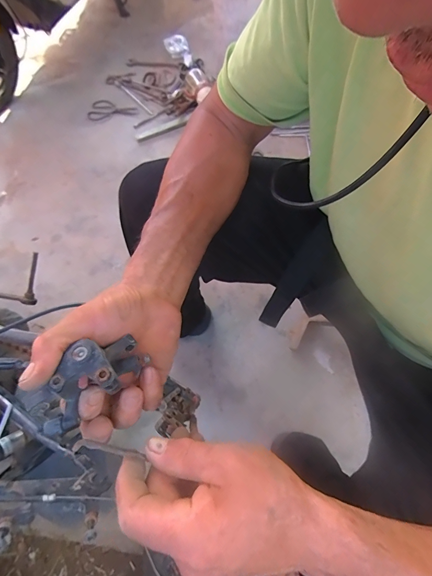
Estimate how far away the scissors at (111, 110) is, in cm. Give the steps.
Edges: (87, 115), (136, 107)
Physical size parallel to the image plane ≈ 19.2 cm
Size in pixels = sqrt((136 - 87)^2 + (115 - 107)^2) = 50 px
Focal length ≈ 320 px
Depth = focal length * physical size / size in pixels = 320 * 19.2 / 50 = 122.9 cm
